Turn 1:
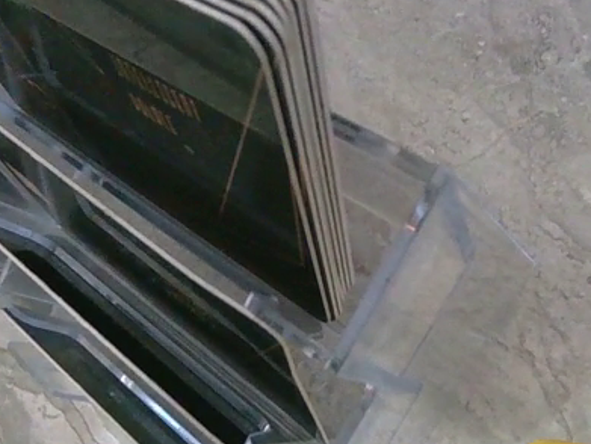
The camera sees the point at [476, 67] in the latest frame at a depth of 155 millimetres.
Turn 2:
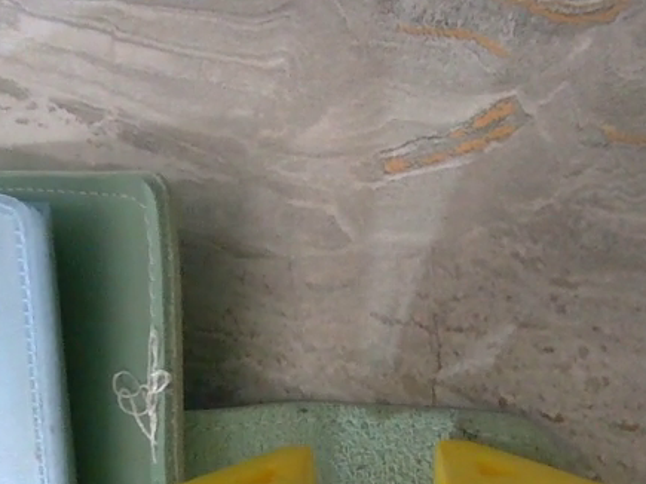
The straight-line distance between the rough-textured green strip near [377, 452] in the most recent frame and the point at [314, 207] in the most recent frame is 44 millimetres.
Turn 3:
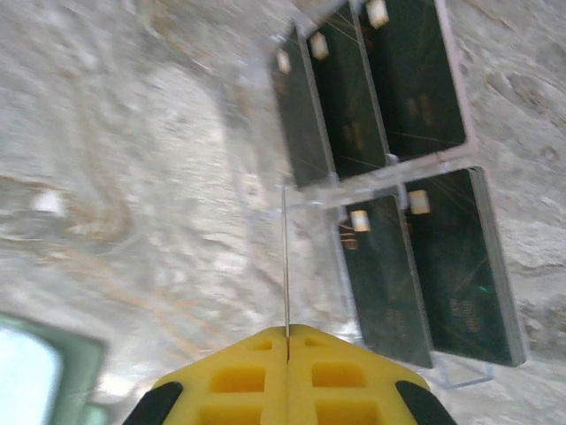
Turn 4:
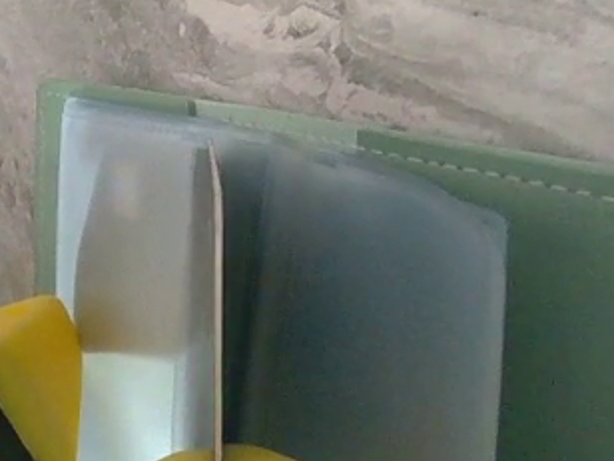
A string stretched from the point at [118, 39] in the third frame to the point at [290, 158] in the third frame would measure 158 millimetres.
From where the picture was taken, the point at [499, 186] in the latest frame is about 100 millimetres away.
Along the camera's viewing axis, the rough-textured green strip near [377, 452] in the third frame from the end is 99 millimetres out.
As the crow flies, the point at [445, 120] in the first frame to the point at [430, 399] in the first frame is 73 millimetres.
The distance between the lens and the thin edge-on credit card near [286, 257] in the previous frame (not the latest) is 250 millimetres.
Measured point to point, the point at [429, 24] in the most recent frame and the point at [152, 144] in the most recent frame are 58 millimetres apart.
